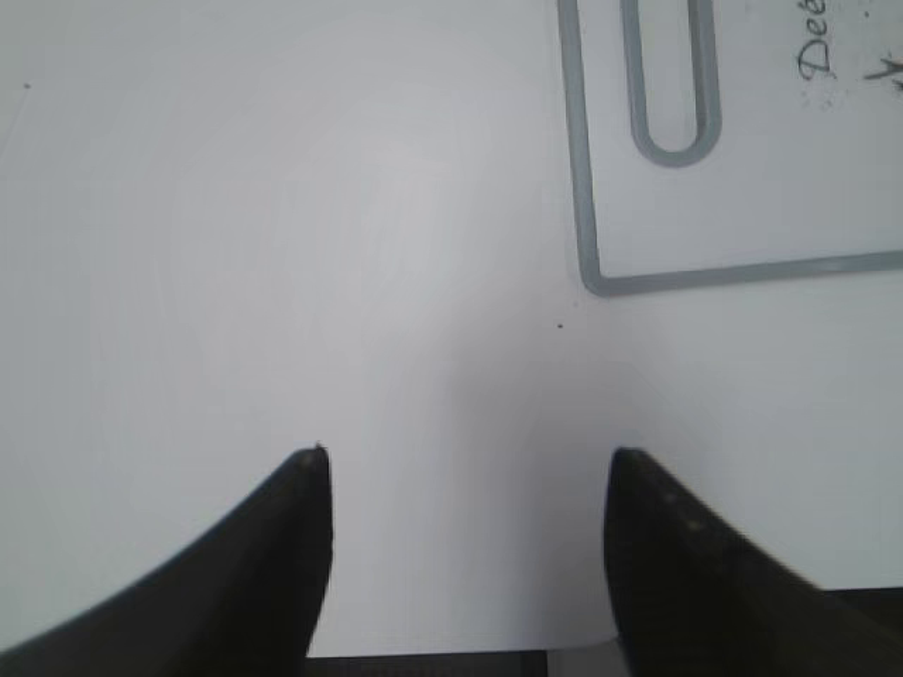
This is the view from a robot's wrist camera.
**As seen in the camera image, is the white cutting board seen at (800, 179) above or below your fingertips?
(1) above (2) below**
1

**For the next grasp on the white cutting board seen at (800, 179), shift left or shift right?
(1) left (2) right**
2

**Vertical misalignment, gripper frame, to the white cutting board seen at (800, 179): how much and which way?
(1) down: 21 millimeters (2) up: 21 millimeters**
2

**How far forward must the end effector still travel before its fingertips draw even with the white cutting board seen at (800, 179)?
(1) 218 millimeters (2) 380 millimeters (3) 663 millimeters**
1

